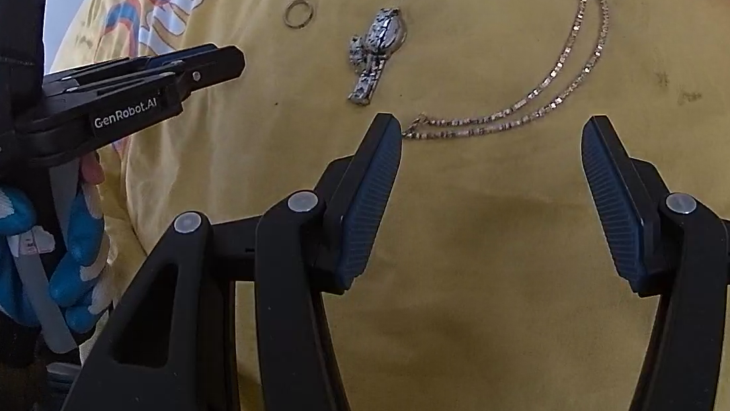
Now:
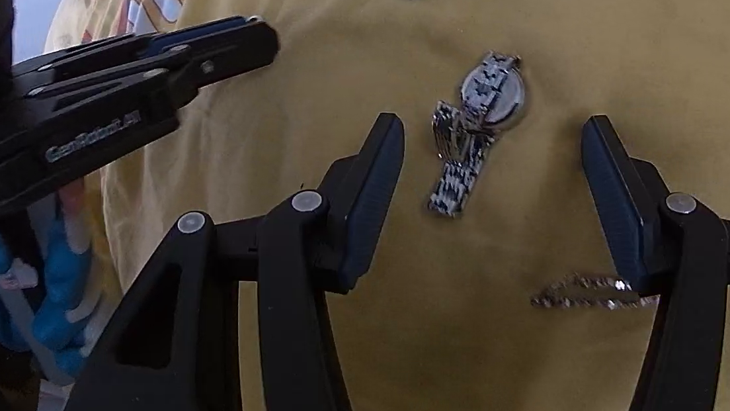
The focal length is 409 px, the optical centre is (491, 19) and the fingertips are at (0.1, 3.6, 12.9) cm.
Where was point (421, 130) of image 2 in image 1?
[344, 60]
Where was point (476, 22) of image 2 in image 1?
out of view
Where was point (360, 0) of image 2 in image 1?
out of view
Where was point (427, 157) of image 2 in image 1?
[348, 73]
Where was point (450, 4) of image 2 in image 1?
out of view
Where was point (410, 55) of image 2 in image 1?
[339, 21]
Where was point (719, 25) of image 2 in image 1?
out of view
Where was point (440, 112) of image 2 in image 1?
[352, 42]
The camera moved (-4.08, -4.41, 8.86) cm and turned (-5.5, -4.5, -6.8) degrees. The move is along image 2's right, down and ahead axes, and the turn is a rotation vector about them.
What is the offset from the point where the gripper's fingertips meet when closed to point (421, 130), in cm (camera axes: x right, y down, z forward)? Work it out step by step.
In image 1: (344, 60)
Lens distortion: small
Without the rotation = (344, 60) rotated by (5.5, 4.5, 6.8) degrees = (378, 5)
Shift in y = 5 - 130 = -125 px
Pixels from centre = 5 - 19 = -14 px
Depth = (focal length · move down - pixels from centre · move ahead) / shift = (409 · (-4.41) - (-14) · 8.86) / (-125) = (-1803.69 - (-124.04)) / (-125) = -1679.65 / (-125) = 13.4 cm
Right of the camera ≈ -2.4 cm
Down from the camera ≈ 3.8 cm
From the fingertips = (right, down, depth) - fingertips = (-2.4, 3.8, 13.4) - (0.1, 3.6, 12.9) = (-2.5, 0.2, 0.5) cm
If I closed now, would that point be between the fingertips? maybe
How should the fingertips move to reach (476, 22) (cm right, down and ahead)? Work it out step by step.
In image 1: out of view, so can't triangulate
Estimated depth ≈ 14.6 cm
Right of the camera = (x - centre x) · depth / focal length = (476 - 491) · 14.6 / 409 = -0.5 cm
Down from the camera = (y - centre y) · depth / focal length = (22 - 19) · 14.6 / 409 = 0.1 cm
From the fingertips = (right, down, depth) - fingertips = (-0.5, 0.1, 14.6) - (0.1, 3.6, 12.9) = (-0.6, -3.5, 1.7) cm
If I closed now, would that point be between the fingertips? no
